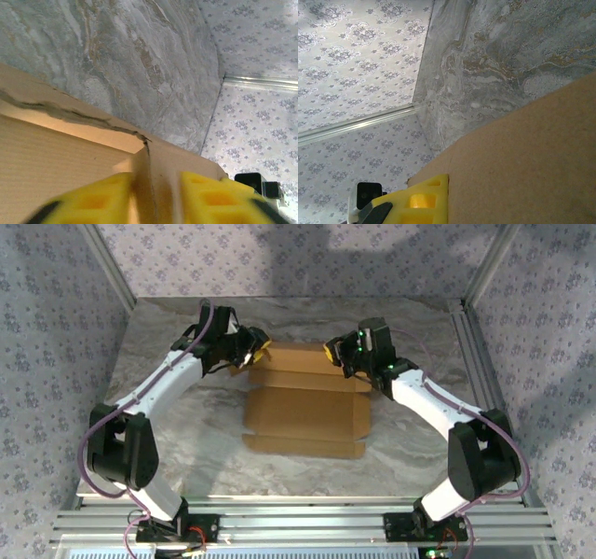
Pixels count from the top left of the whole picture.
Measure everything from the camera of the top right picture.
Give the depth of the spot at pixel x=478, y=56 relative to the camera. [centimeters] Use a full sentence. The spot at pixel x=478, y=56 sits 33.7 cm from the camera.
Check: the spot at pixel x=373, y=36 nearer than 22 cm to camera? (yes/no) No.
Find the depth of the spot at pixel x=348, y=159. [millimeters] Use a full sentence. Relative to the camera, the spot at pixel x=348, y=159 sits at a depth of 700 mm.
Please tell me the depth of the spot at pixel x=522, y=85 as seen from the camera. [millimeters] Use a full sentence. From the lens, the spot at pixel x=522, y=85 is about 267 mm away.
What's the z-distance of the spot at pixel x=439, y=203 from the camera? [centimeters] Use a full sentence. The range from the camera to the spot at pixel x=439, y=203 is 6.2 cm.
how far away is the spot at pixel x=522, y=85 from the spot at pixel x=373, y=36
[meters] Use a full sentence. The Euclidean distance from the spot at pixel x=373, y=36 to the spot at pixel x=522, y=85 measures 0.371 m.
